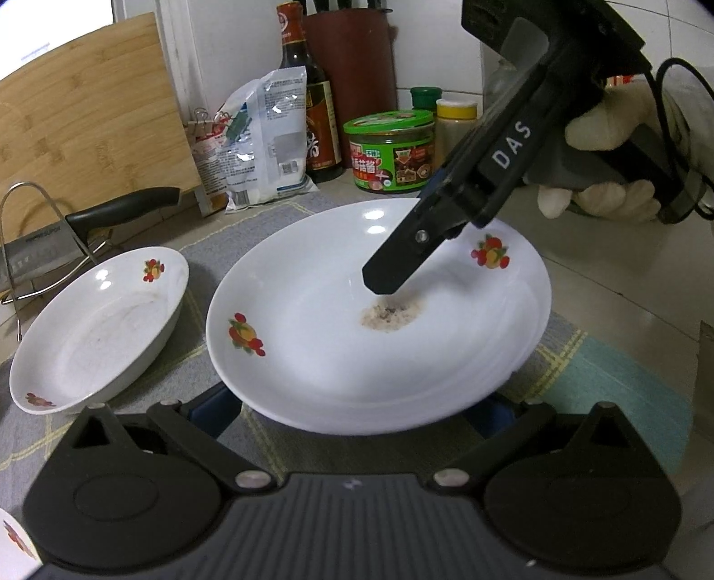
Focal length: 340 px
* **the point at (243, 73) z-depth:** 37.9 centimetres
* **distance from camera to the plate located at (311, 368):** 15.8 centimetres
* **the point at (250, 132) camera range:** 33.5 centimetres
